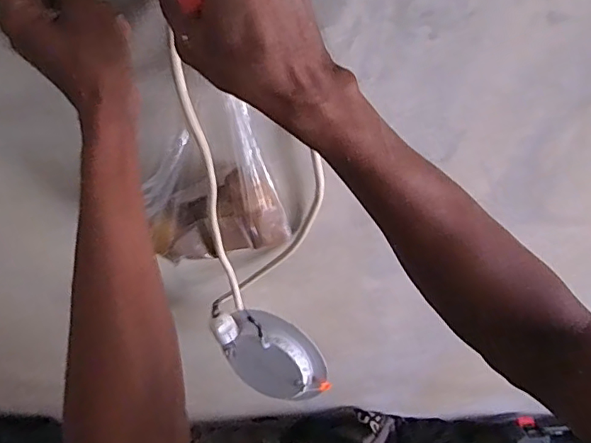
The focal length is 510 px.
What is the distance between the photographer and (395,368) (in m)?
1.33

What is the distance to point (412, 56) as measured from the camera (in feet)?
1.39

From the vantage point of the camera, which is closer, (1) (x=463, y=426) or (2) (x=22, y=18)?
(2) (x=22, y=18)

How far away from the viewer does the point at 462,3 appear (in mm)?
383

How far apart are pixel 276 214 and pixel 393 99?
0.17 m

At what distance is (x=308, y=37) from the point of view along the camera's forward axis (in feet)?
0.97

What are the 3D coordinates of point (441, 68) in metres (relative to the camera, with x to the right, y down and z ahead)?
(0.123, -0.129, 0.431)

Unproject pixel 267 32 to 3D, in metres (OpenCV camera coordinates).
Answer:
(-0.015, -0.104, 0.280)

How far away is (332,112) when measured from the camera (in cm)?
29.7

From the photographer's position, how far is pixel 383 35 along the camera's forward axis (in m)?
0.41

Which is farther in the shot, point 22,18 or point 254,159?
point 254,159

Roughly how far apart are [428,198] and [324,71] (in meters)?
0.10

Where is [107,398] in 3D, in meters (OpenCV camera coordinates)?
(-0.118, 0.111, 0.320)

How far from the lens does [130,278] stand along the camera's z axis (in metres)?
0.34

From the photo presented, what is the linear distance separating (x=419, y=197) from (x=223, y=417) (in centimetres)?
123.1

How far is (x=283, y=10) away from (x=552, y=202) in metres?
0.44

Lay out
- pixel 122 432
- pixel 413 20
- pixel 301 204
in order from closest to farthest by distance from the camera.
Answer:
pixel 122 432 → pixel 413 20 → pixel 301 204

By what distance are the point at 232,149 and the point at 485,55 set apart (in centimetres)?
23.1

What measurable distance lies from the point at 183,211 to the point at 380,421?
888 millimetres

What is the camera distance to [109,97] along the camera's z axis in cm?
34.6

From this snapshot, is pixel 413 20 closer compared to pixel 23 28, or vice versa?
pixel 23 28

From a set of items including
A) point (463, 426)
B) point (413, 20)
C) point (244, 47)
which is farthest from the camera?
point (463, 426)

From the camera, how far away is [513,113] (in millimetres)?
475
